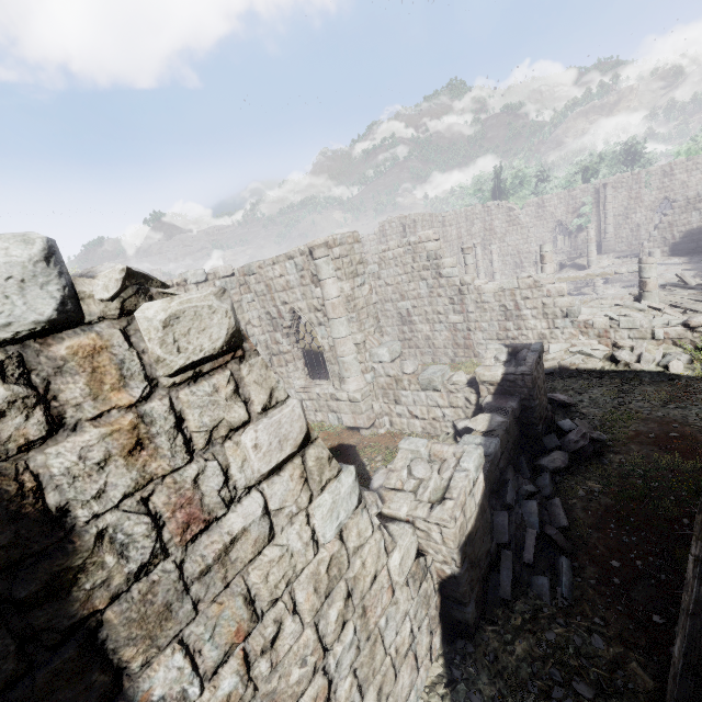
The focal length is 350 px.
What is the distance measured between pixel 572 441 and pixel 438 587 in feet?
16.7

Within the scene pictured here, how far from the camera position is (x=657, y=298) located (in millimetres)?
13461

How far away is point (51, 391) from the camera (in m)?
1.69

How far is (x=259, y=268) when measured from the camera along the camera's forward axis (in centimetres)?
1280

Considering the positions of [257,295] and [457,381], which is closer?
[457,381]

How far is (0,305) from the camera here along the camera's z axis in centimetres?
153

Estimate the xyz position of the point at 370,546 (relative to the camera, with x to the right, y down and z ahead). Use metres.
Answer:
(0.20, 2.09, 3.74)

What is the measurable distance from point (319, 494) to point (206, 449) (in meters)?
1.25

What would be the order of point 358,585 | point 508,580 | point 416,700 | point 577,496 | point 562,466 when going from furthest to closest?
point 562,466 → point 577,496 → point 508,580 → point 416,700 → point 358,585

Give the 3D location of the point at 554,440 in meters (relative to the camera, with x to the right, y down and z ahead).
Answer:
(4.80, 2.11, 8.28)

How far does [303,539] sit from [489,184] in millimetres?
48744

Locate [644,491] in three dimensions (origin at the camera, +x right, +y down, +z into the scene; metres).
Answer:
(5.54, 2.66, 6.62)

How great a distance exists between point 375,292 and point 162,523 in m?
16.8

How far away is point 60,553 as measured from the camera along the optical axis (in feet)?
5.59

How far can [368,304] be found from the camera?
11305 millimetres

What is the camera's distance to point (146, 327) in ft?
6.59

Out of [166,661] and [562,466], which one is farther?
[562,466]

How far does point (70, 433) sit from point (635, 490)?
880cm

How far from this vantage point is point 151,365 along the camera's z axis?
205cm

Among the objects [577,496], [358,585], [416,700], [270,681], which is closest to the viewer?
[270,681]

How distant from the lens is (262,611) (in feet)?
8.64

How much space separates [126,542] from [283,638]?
166cm

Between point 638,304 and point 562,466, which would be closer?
point 562,466
